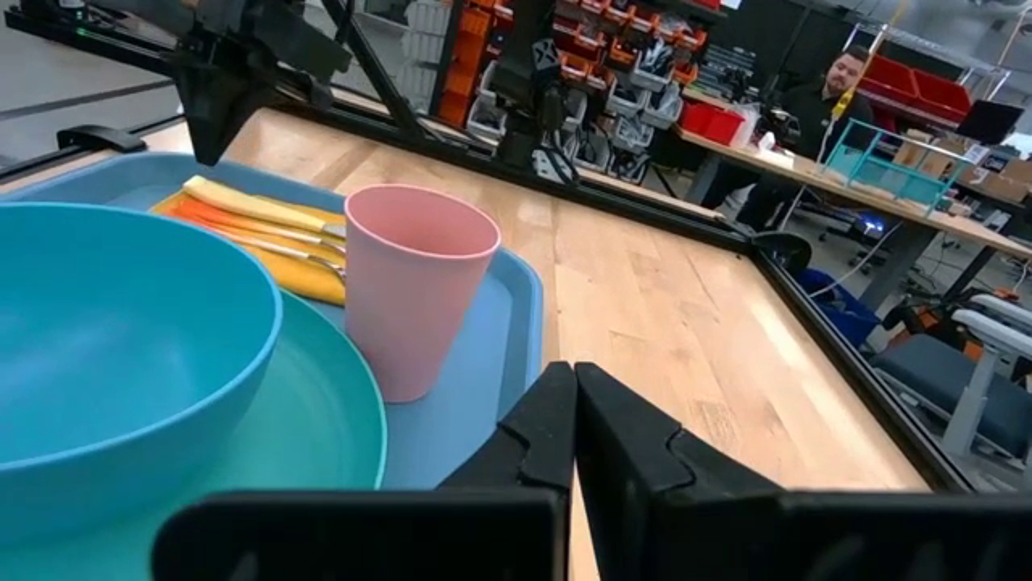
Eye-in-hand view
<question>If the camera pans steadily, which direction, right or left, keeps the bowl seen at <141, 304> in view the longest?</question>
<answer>Left.</answer>
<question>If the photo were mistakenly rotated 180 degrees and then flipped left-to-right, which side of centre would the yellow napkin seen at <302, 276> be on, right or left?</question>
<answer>Left.</answer>
